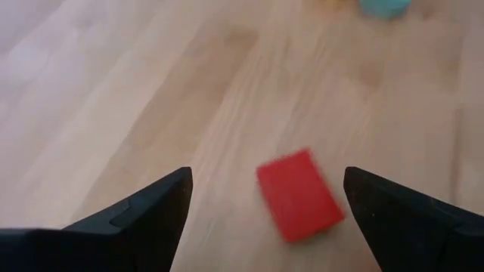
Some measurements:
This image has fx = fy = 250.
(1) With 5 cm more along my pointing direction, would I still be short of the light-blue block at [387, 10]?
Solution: Yes
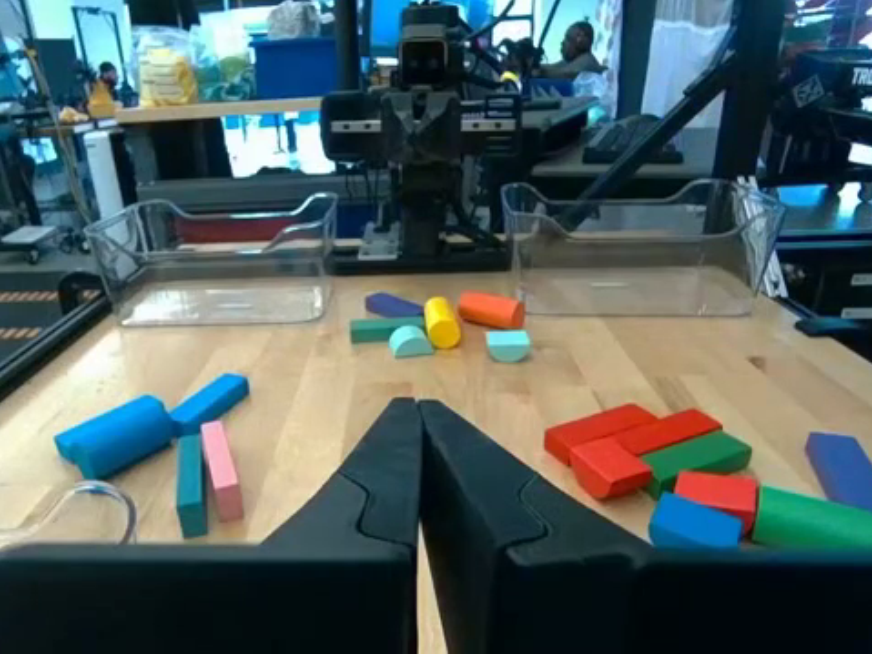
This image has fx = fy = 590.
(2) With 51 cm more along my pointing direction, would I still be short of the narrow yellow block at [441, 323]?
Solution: No
